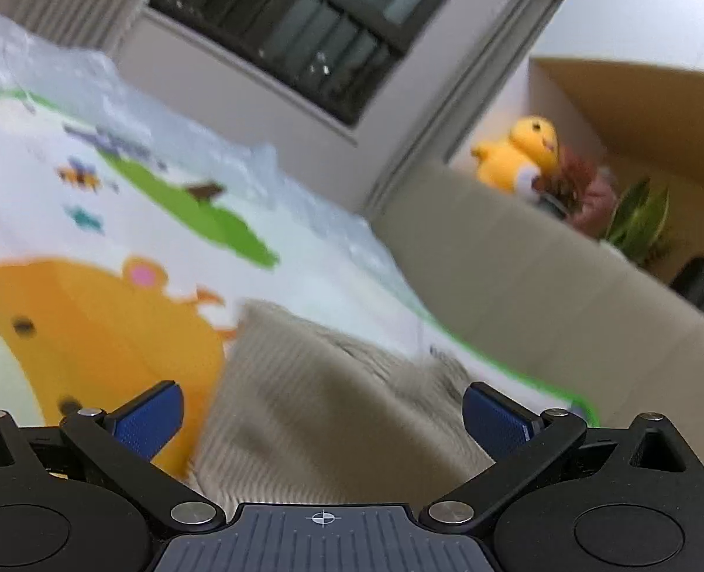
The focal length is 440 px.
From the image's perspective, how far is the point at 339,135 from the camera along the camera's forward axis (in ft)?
6.931

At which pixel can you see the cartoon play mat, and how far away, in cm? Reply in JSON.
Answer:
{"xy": [44, 198], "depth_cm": 31.5}

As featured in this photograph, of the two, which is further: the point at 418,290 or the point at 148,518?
the point at 418,290

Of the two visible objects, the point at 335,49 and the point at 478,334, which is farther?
the point at 335,49

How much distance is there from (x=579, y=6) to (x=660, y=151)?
23.08 inches

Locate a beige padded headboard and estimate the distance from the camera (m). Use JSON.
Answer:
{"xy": [553, 274], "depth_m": 0.751}

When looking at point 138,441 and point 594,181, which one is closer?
point 138,441

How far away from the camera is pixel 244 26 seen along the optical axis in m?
1.879

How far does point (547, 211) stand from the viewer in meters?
1.082

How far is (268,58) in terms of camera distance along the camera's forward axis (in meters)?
1.982

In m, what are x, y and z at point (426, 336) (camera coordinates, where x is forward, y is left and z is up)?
(0.683, -0.119, -0.079)

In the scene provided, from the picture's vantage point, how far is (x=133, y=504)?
0.200ft

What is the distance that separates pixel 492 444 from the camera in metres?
0.111

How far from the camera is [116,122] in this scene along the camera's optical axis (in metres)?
0.647

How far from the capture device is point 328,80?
2114 mm

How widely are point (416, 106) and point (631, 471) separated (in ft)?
7.426

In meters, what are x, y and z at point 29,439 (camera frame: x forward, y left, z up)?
(0.072, 0.069, -0.034)

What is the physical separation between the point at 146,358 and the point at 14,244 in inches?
5.15

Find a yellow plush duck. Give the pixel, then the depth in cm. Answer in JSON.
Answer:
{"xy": [524, 156], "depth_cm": 126.2}

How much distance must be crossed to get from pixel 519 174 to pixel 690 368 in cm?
89.7
